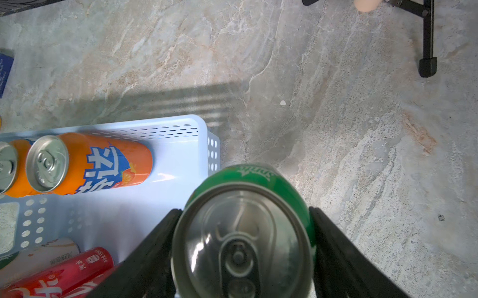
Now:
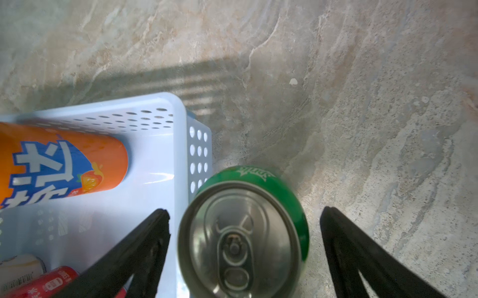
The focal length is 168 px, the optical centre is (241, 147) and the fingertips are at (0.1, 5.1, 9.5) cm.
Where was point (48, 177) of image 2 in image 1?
[104, 172]
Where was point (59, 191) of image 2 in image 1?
[108, 183]
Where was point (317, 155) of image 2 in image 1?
[300, 158]
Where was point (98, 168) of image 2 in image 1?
[133, 167]
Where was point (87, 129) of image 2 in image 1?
[124, 137]
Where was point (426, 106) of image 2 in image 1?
[378, 124]
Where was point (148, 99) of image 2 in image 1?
[180, 118]
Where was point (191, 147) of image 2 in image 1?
[208, 152]
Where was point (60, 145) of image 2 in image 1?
[111, 149]
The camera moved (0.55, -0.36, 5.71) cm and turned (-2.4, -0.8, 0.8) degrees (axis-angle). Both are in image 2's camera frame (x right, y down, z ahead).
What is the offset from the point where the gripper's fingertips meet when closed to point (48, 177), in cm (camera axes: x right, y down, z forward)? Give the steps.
Same point in image 1: (104, 172)
Lens distortion: small
Corrected for the turn = (104, 172) rotated by (2.4, 0.8, -0.8) degrees = (109, 166)
Shift in x = 109 − 48 = 61 px
Pixels from centre = 109 − 241 = -132 px
Depth = (focal length × move right − pixels from centre × move ahead) / shift = (168 × 0.55 − (-132) × 5.71) / 61 = (92.4 − (-753.72)) / 61 = 846.12 / 61 = 13.9 cm
Right of the camera ≈ -16.1 cm
Down from the camera ≈ 2.4 cm
From the fingertips = (right, down, depth) − fingertips = (-16.1, 2.4, 13.9) − (0.1, 5.1, 9.5) = (-16.2, -2.7, 4.4) cm
Between the fingers? no
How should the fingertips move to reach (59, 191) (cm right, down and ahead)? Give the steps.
Same point in image 1: (108, 183)
Lens distortion: small
Corrected for the turn = (108, 183) rotated by (2.4, 0.8, -0.8) degrees = (113, 177)
Shift in x = 113 − 59 = 54 px
Pixels from centre = 113 − 241 = -128 px
Depth = (focal length × move right − pixels from centre × move ahead) / shift = (168 × 0.55 − (-128) × 5.71) / 54 = (92.4 − (-730.88)) / 54 = 823.28 / 54 = 15.2 cm
Right of the camera ≈ -16.5 cm
Down from the camera ≈ 3.8 cm
From the fingertips = (right, down, depth) − fingertips = (-16.5, 3.8, 15.2) − (0.1, 5.1, 9.5) = (-16.6, -1.3, 5.7) cm
Between the fingers? no
